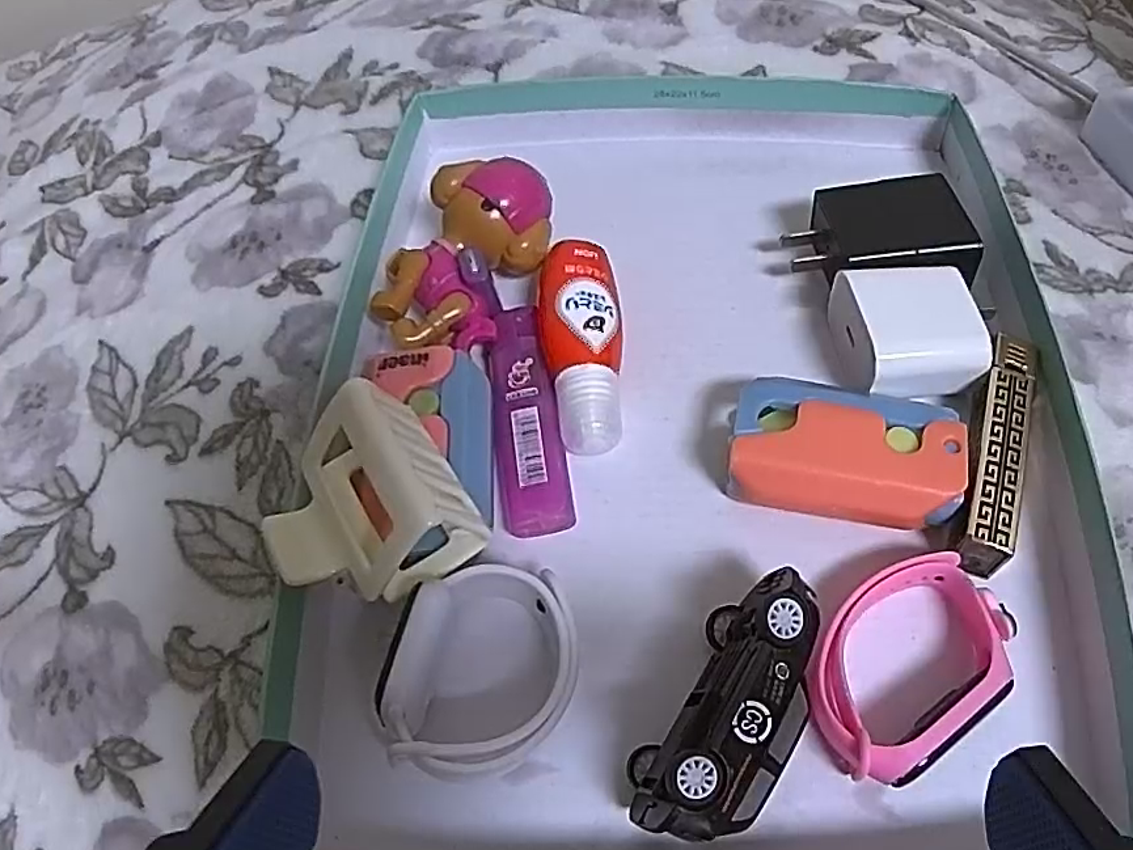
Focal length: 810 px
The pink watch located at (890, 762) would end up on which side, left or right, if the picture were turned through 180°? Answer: left
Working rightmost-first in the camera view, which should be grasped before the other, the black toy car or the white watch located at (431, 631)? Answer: the black toy car
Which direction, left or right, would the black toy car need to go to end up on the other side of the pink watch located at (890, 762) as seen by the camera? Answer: right
